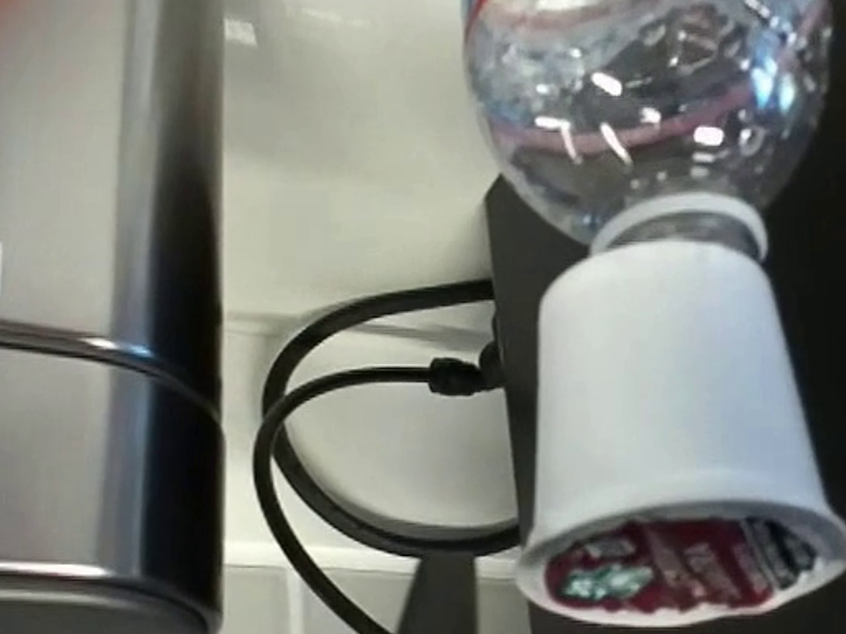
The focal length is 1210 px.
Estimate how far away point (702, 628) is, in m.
0.30
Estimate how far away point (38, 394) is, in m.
0.23
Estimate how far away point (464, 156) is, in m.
0.46
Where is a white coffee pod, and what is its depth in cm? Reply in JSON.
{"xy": [689, 530], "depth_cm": 16.8}
